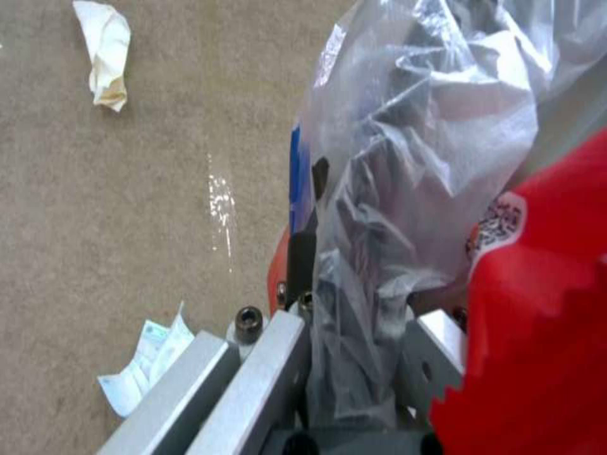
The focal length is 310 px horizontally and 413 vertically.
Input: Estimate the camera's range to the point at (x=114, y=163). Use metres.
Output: That's 0.501 m.
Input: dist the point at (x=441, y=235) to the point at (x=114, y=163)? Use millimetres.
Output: My estimate is 547 mm.
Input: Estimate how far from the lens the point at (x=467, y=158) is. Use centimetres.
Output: 8.2 cm or so.
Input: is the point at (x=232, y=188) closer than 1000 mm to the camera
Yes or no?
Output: yes
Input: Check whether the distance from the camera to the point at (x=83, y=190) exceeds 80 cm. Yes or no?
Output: no
